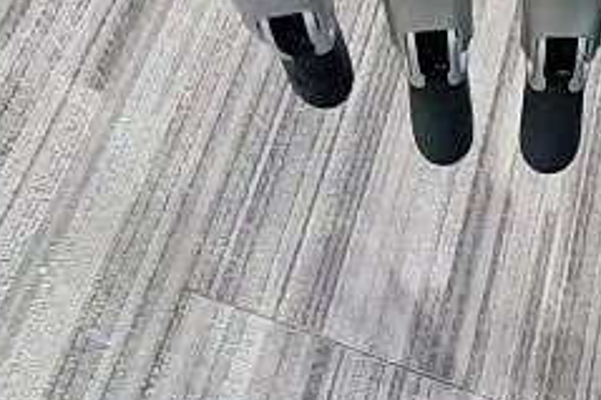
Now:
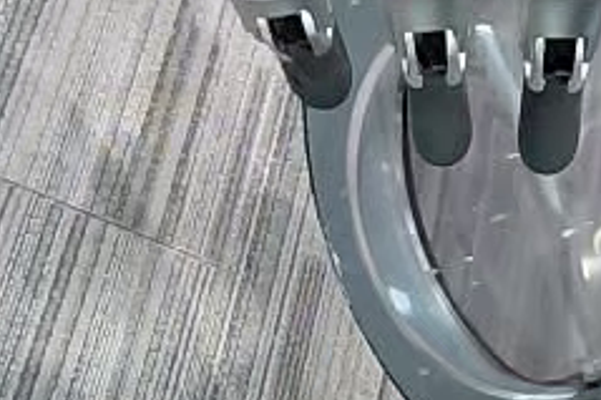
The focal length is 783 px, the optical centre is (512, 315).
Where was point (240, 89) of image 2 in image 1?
[531, 234]
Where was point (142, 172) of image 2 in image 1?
[449, 323]
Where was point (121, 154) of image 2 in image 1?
[432, 309]
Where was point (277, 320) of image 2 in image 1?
out of view
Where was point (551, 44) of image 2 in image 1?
on the gripper
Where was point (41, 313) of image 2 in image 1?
out of view
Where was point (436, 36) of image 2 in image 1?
on the gripper
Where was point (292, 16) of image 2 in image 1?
on the gripper
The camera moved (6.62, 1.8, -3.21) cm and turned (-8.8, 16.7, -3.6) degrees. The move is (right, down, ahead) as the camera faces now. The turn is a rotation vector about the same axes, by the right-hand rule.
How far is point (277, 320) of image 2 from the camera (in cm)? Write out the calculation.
Match in image 1: out of view, so can't triangulate
Estimated depth ~ 73.4 cm
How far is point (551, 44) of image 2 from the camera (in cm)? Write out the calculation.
Match in image 1: it moves with the camera, so can't triangulate
Estimated depth ~ 14.5 cm
